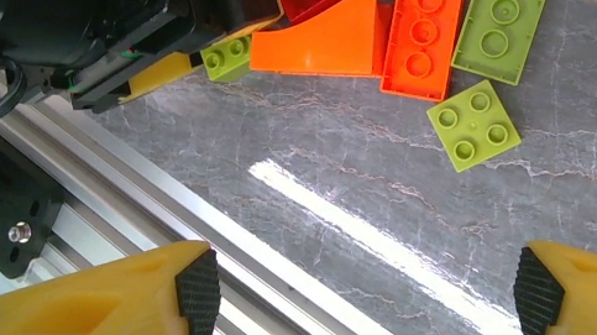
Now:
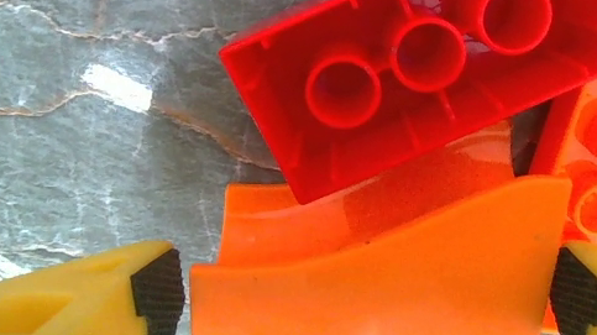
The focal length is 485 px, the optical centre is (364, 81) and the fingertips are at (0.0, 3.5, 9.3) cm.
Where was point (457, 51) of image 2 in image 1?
out of view
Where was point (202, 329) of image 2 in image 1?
[256, 56]
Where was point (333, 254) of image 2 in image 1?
[295, 26]
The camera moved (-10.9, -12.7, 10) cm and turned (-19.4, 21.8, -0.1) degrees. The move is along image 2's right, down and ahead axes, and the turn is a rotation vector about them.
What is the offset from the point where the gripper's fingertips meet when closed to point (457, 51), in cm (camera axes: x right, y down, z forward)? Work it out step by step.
In image 1: out of view, so can't triangulate
Depth ~ 8.3 cm
Right of the camera = (x - centre x) * depth / focal length = (457 - 364) * 8.3 / 485 = 1.6 cm
Down from the camera = (y - centre y) * depth / focal length = (51 - 81) * 8.3 / 485 = -0.5 cm
From the fingertips = (right, down, depth) - fingertips = (1.6, -0.5, 8.3) - (0.0, 3.5, 9.3) = (1.6, -4.0, -1.0) cm
Between the fingers? no
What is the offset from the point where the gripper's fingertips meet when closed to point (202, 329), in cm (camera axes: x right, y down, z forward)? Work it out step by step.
In image 1: (256, 56)
Lens distortion: small
Corrected for the turn = (256, 56) rotated by (19.4, -21.8, 0.1) degrees = (9, -144)
Parallax in y = -144 - 329 = -473 px
Pixels from centre = -144 - 81 = -225 px
Depth = (focal length * move down - pixels from centre * move ahead) / parallax = (485 * (-12.7) - (-225) * 10) / (-473) = (-6159.5 - (-2250)) / (-473) = -3909.5 / (-473) = 8.3 cm
Right of the camera = (x - centre x) * depth / focal length = (202 - 364) * 8.3 / 485 = -2.8 cm
Down from the camera = (y - centre y) * depth / focal length = (329 - 81) * 8.3 / 485 = 4.2 cm
From the fingertips = (right, down, depth) - fingertips = (-2.8, 4.2, 8.3) - (0.0, 3.5, 9.3) = (-2.8, 0.7, -1.0) cm
Between the fingers? maybe
